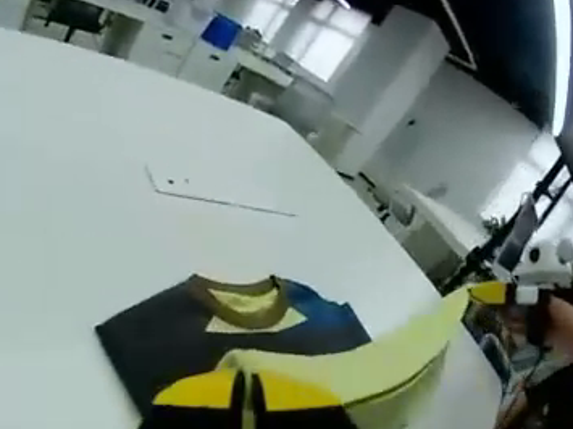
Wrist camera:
- What's the distance to the point at (133, 126) from the camera position in meters? A rough figure will do.
- ~0.5m.
- am i right that the point at (468, 199) is further from camera than the point at (360, 20)
- Nope.
- Estimate the distance between the camera and the point at (331, 294). Use meters. A rough figure will do.
- ~0.5m.
- The point at (360, 20) and the point at (284, 29): distance in meters? A rough figure will do.
- ~1.6m.
- Camera distance of the point at (131, 26) in meters? A rough figure will do.
- ~2.0m.
- Seen from the camera, which is farther off, the point at (284, 29) or the point at (31, 418)?
- The point at (284, 29).
